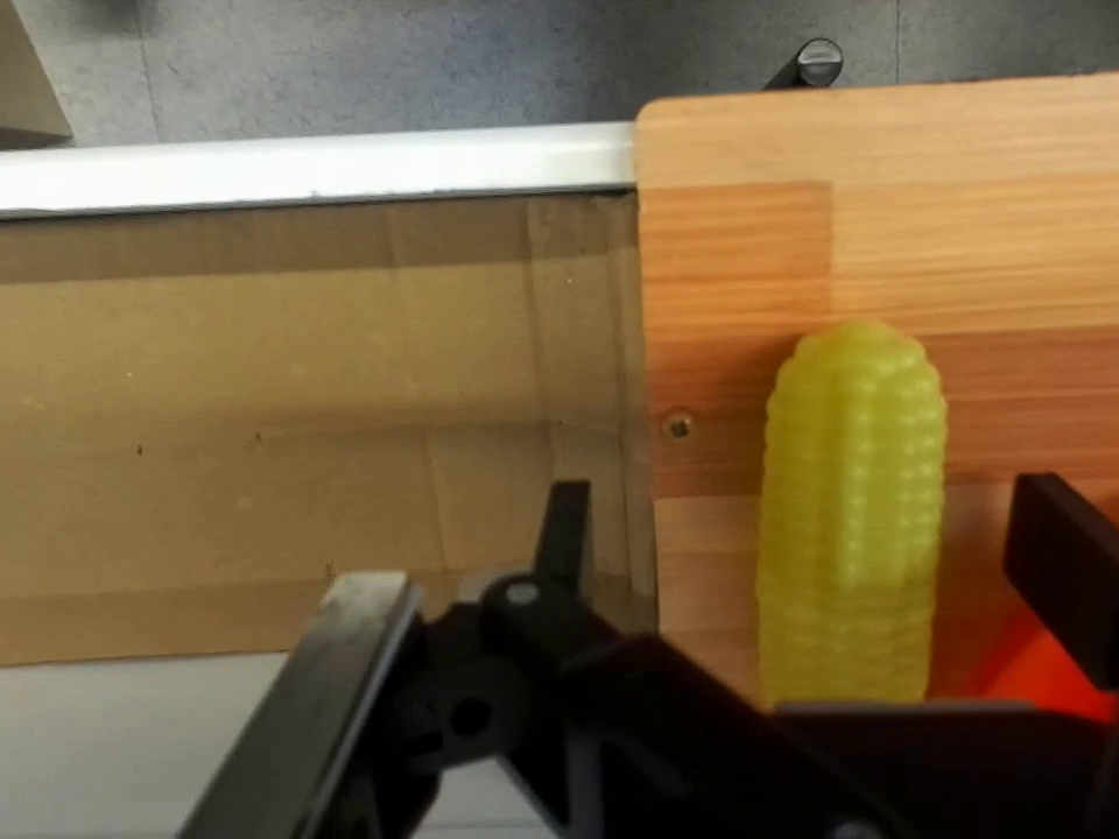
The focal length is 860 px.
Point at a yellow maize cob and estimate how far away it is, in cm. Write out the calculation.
Pixel: (856, 502)
Endpoints: (758, 509), (943, 519)
Span in pixels = sqrt((943 - 758)^2 + (519 - 509)^2) = 185 px
Physical span: about 3.3 cm
Distance from the camera = focal length * physical span / span in pixels = 860 * 3.3 / 185 = 15.3 cm
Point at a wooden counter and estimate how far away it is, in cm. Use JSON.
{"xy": [1024, 234], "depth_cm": 16.1}
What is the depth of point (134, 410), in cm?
27.2
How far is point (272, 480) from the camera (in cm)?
27.9
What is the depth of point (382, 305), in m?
0.262
